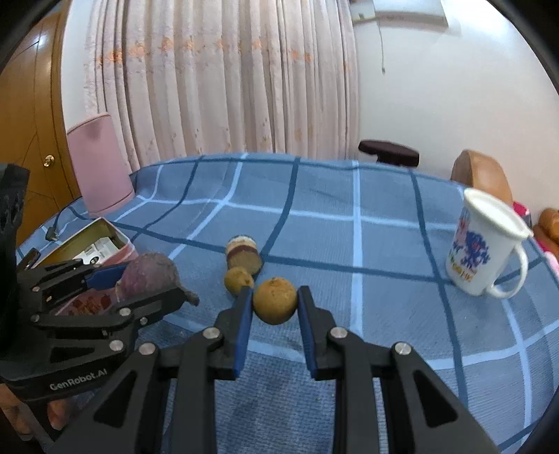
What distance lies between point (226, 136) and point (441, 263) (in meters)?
1.285

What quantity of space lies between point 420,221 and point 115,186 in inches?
23.41

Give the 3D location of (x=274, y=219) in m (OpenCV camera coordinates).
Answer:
(0.002, -0.028, 0.303)

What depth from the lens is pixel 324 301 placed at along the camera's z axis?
18.2cm

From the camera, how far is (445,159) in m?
1.607

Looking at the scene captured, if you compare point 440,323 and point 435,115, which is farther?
point 435,115

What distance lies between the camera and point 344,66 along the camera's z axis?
5.119 feet

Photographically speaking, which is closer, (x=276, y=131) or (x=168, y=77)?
(x=168, y=77)

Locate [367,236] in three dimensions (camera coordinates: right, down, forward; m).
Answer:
(0.121, -0.003, 0.256)

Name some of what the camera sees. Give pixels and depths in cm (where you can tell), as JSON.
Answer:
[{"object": "pink tin box", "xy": [101, 241], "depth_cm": 27.0}, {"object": "small round yellow-brown fruit", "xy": [275, 300], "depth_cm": 10.7}, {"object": "short brown cylinder", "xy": [244, 254], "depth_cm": 20.2}, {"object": "white printed mug", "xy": [486, 248]}]

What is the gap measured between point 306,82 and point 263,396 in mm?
1910

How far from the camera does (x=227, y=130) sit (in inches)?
45.98

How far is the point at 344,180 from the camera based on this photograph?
1.062 ft

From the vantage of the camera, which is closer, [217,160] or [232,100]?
[217,160]

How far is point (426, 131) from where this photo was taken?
63.99 inches

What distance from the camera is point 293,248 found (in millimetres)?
249

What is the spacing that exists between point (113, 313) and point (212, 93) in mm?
1314

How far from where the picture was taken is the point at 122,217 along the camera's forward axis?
347 millimetres
